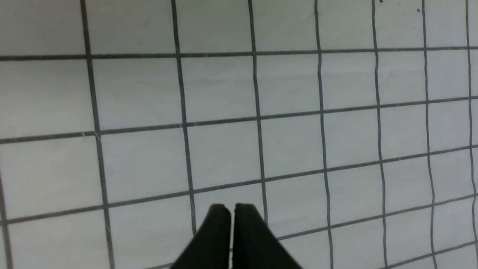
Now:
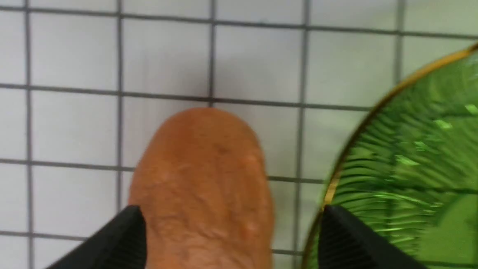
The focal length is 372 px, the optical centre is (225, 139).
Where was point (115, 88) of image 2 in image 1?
out of view
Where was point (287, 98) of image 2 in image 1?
out of view
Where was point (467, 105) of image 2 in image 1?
out of view
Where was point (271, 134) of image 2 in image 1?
out of view
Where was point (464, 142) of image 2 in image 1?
out of view
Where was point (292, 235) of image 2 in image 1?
out of view
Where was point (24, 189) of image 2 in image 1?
out of view
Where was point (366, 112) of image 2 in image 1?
out of view
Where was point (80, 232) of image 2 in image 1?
out of view
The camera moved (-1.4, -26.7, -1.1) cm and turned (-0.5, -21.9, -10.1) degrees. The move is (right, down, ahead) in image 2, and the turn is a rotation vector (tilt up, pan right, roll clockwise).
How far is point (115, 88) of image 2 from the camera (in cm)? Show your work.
In image 1: out of view, so can't triangulate
Depth by eye ≈ 19.6 cm
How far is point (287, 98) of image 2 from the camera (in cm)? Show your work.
In image 1: out of view, so can't triangulate
Depth by eye ≈ 19.7 cm
